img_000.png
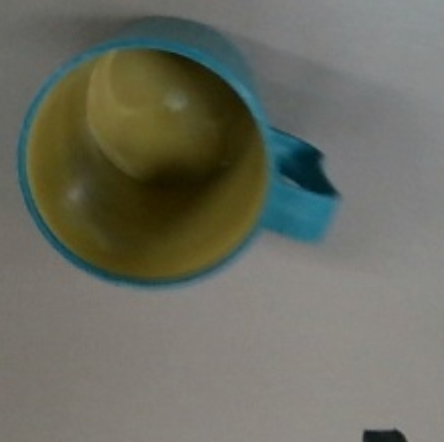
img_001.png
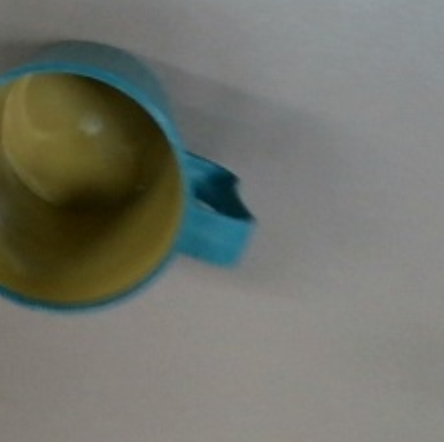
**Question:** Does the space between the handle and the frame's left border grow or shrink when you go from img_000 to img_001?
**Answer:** Shrink

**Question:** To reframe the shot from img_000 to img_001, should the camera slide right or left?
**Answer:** Right

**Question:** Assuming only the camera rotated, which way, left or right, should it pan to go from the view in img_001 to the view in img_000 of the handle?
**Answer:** Left

